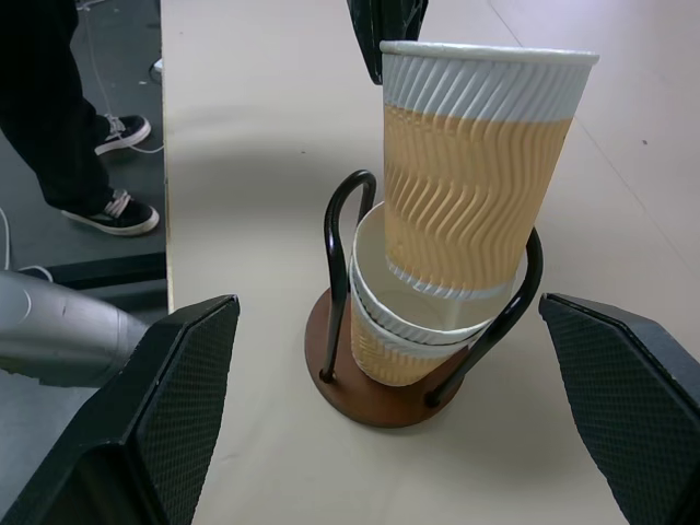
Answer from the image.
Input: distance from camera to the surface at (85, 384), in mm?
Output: 476 millimetres
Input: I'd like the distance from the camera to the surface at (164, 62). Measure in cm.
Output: 40.8 centimetres
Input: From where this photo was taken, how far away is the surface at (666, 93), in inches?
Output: 18.9 inches
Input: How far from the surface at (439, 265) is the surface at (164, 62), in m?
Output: 0.380 metres
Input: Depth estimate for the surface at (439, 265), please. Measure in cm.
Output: 15.2 centimetres
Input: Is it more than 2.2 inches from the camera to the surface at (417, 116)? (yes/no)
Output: Yes
